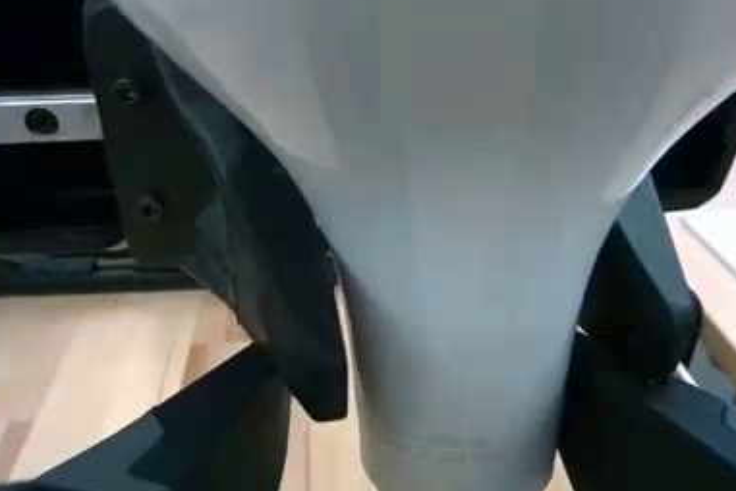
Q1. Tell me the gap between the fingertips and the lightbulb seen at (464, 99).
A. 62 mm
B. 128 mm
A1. A.

